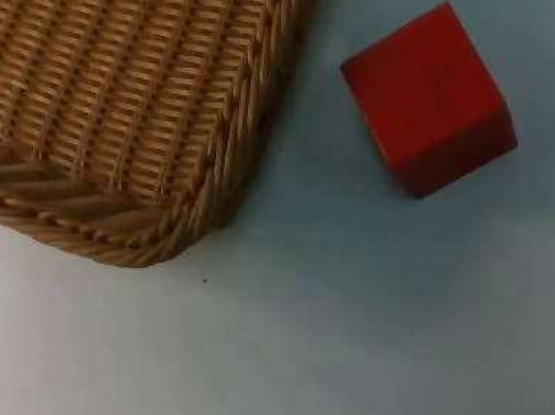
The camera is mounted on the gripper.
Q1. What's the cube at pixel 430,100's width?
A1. roughly 4.8 centimeters

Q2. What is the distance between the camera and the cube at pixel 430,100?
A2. roughly 32.6 centimeters

